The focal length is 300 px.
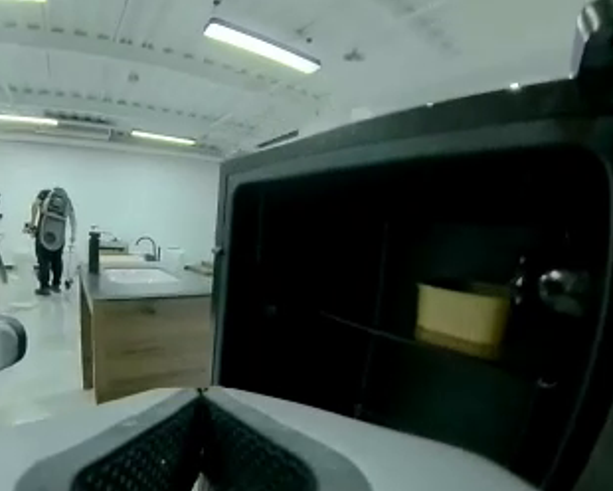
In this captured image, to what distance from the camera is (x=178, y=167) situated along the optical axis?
5.259 m

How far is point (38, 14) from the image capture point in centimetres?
160.0

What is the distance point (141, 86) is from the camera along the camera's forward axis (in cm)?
355.5

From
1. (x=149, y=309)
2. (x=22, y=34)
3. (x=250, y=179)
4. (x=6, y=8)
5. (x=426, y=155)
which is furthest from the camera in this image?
(x=22, y=34)

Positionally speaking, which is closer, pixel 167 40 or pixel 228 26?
pixel 228 26

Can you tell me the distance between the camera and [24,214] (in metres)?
3.880

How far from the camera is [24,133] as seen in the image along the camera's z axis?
3628 millimetres

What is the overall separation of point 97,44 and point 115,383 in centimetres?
341.6

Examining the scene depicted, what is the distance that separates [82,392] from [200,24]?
10.889 ft

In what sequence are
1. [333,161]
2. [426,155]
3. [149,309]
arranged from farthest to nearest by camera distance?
[149,309] > [333,161] > [426,155]

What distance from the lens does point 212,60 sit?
3.108 meters

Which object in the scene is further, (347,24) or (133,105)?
(133,105)

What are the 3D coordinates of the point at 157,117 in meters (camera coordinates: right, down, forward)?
(-2.500, -2.293, 4.472)

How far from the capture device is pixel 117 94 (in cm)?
367.3

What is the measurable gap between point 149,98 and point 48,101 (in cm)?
170.2

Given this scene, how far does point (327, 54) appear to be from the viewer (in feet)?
10.251

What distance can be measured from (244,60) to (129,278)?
315.9 centimetres

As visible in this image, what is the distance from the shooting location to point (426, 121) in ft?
0.600

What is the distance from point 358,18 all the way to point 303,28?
54.7cm

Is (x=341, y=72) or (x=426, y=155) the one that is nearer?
(x=426, y=155)

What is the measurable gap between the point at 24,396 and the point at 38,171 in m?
5.011

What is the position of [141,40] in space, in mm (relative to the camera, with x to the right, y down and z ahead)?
(-1631, -2269, 2465)

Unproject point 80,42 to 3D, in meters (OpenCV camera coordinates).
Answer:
(-2.223, -2.223, 2.129)
